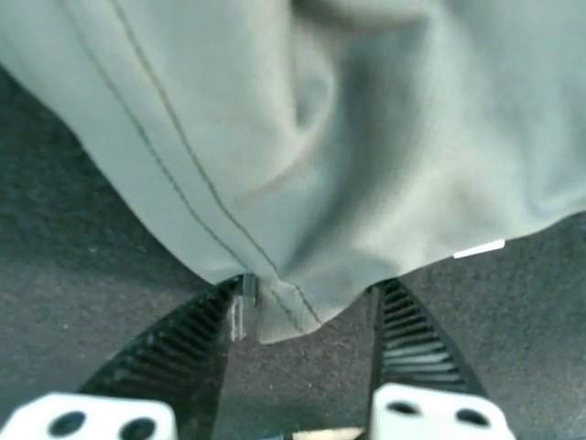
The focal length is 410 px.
Is point (397, 422) less than 4.7 cm away from where the picture was taken? Write 1 for yes and 0 for no. 0
Is point (66, 412) less than 4 cm away from where the picture was taken? Write 1 for yes and 0 for no. 0
Is point (141, 242) less than 20 cm away from where the picture was taken? Write 1 for yes and 0 for no. 1
Is point (134, 312) less than 30 cm away from where the picture was taken? Write 1 for yes and 0 for no. 1
Is point (179, 319) less than 9.3 cm away from where the picture was taken? Write 1 for yes and 0 for no. 0
Is point (52, 295) less than 8.5 cm away from where the picture was taken? Write 1 for yes and 0 for no. 0
From this vantage point, how far off is point (70, 342)? A rough figure will do. The depth is 15 cm.
Give me the direct distance from point (397, 422) to point (141, 242). A rough figure will do. That's roughly 9 cm.
